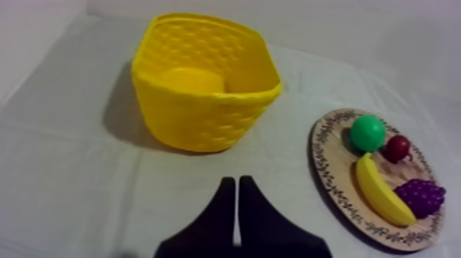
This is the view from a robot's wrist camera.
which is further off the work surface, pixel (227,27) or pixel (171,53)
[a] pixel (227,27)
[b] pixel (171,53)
[a] pixel (227,27)
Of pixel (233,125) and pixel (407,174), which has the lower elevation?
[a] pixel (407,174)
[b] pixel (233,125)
[a] pixel (407,174)
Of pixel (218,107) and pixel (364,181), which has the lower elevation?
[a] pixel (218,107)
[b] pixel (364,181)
[b] pixel (364,181)
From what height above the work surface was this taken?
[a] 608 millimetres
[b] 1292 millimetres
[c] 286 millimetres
[c] 286 millimetres
